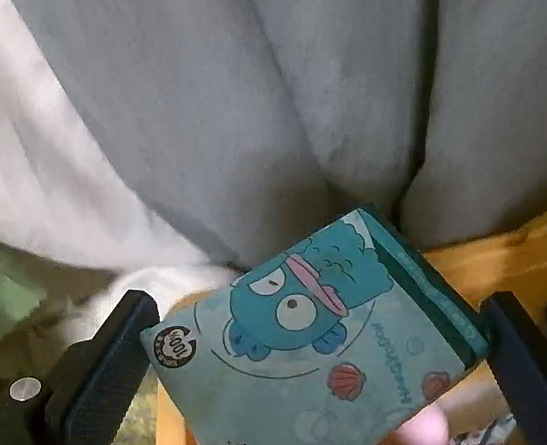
Looking at the spot at (4, 308) and the spot at (301, 258), the camera sits closer to the spot at (301, 258).
Along the camera's viewing axis, the spot at (295, 414) is 3.6 in out.
Of the spot at (182, 444) and the spot at (369, 410), the one sitting further away is the spot at (182, 444).
